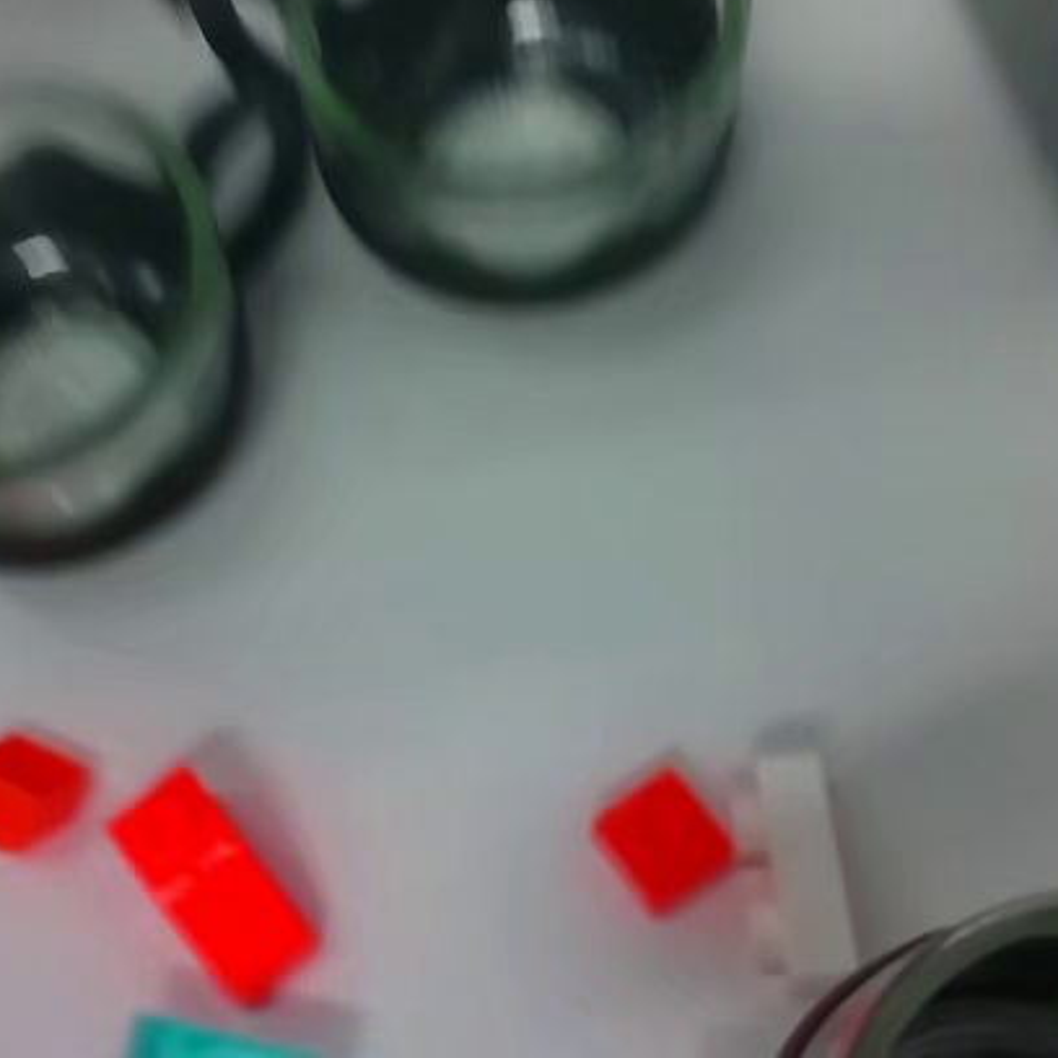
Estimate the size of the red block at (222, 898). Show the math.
Actual size ≈ 3.4 cm
Edge pixels: (147, 797), (281, 978)
Apparent size = sqrt((281 - 147)^2 + (978 - 797)^2) = 225 px
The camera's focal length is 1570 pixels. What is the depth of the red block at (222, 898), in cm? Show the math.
Distance from the camera = focal length * actual size / apparent size = 1570 * 3.4 / 225 = 23.7 cm
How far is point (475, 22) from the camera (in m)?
0.307
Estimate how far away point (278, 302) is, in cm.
29.8
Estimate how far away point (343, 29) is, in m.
0.291
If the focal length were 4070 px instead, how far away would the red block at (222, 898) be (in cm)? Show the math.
Distance from the camera = focal length * actual size / apparent size = 4070 * 3.4 / 225 = 61.5 cm
